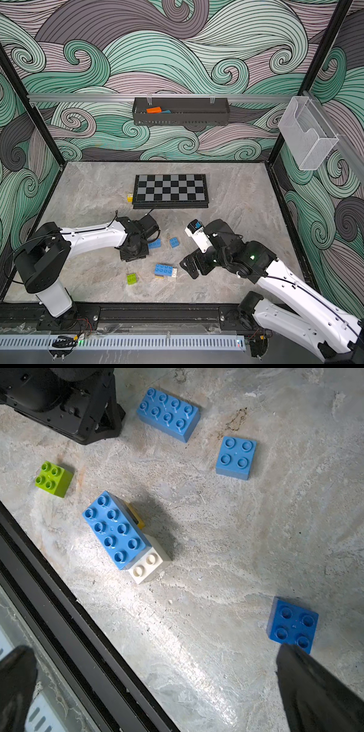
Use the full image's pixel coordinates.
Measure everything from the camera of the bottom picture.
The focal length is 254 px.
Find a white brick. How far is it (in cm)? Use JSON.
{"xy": [146, 566], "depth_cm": 23.0}
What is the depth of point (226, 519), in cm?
25.2
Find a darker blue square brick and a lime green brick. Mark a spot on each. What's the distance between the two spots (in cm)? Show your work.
Darker blue square brick: pixel (292, 626), depth ~ 21.0 cm
Lime green brick: pixel (54, 478), depth ~ 29.2 cm
Difference in the image plane ~ 26.0 cm
Depth difference = 29.2 - 21.0 = 8.2 cm
Distance = sqrt(difference in the image plane**2 + depth difference**2) = sqrt(26.0**2 + 8.2**2) = 27.3 cm
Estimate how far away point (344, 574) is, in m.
0.220
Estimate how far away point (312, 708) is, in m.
0.079
